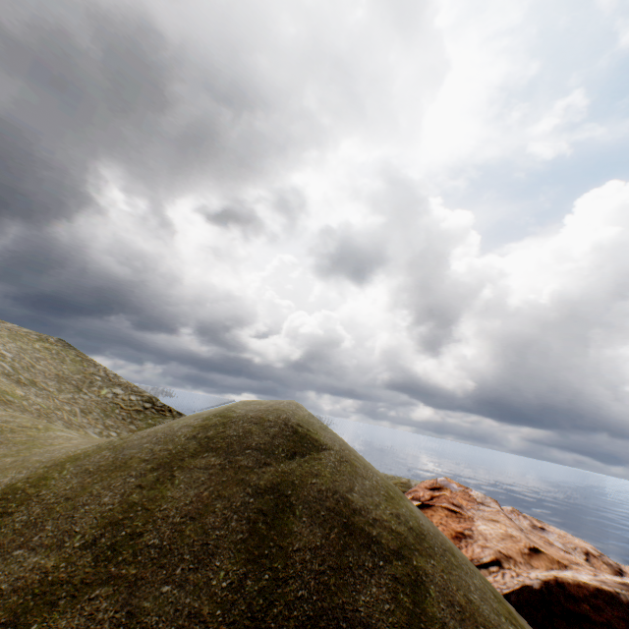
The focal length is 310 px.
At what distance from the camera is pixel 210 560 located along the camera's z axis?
5875 mm

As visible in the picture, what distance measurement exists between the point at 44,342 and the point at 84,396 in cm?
1193

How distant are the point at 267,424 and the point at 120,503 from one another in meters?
4.13

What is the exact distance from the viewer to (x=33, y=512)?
22.0 ft

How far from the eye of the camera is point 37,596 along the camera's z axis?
5152 millimetres

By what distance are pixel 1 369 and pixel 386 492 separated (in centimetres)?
2925

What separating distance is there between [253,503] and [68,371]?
3458cm

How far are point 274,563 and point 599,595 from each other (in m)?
14.4

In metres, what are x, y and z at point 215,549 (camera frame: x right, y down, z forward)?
(-1.90, 4.54, 6.06)

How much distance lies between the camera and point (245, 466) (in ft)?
26.6

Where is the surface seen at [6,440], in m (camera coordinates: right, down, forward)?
(-11.25, 4.61, 11.48)

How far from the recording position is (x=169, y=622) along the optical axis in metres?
4.94

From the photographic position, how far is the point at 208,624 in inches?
196

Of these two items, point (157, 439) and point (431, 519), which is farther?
point (431, 519)

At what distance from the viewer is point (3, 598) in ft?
16.7

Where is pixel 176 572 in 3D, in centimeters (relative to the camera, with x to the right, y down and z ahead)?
(-247, 461, 562)

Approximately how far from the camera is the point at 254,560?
5.99m

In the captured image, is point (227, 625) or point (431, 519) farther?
point (431, 519)

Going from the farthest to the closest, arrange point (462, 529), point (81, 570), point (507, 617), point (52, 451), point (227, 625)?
point (462, 529), point (52, 451), point (507, 617), point (81, 570), point (227, 625)

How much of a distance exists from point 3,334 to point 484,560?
1664 inches

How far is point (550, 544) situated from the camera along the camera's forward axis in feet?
74.1

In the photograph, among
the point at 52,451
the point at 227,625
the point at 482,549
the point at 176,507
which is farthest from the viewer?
the point at 482,549

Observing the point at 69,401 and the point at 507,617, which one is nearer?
the point at 507,617
